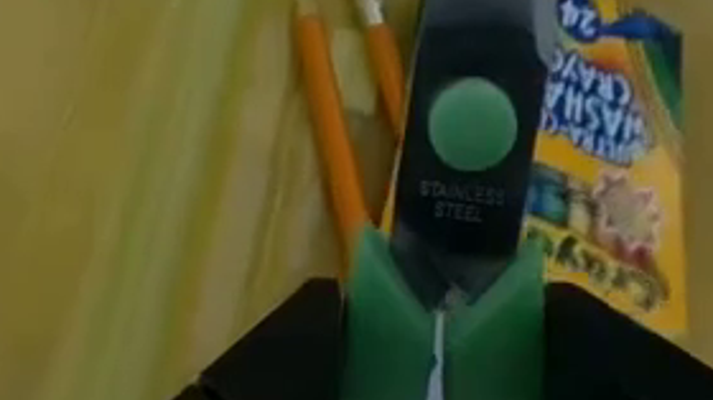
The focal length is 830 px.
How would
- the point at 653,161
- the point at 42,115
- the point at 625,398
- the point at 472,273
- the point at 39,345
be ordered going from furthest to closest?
the point at 653,161
the point at 42,115
the point at 39,345
the point at 472,273
the point at 625,398

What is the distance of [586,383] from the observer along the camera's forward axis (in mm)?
83

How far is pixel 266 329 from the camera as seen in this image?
0.294ft

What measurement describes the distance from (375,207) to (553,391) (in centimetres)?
11.3

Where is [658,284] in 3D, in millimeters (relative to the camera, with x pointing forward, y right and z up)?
(197, 73, -20)

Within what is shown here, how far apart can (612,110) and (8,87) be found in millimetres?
149

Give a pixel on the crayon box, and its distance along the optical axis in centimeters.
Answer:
[604,159], 20.6 centimeters

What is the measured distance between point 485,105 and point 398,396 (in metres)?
0.035

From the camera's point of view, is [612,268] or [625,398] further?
[612,268]

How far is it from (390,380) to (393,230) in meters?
0.018

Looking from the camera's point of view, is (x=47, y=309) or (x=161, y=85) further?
(x=161, y=85)

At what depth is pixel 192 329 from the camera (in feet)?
0.585

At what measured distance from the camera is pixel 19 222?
18.0cm

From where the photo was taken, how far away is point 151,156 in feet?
0.631

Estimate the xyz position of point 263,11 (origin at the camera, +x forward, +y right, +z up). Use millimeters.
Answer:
(216, -24, 49)

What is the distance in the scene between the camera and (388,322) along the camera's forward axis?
0.306ft

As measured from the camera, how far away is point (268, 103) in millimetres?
206

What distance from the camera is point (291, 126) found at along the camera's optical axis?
0.205 metres
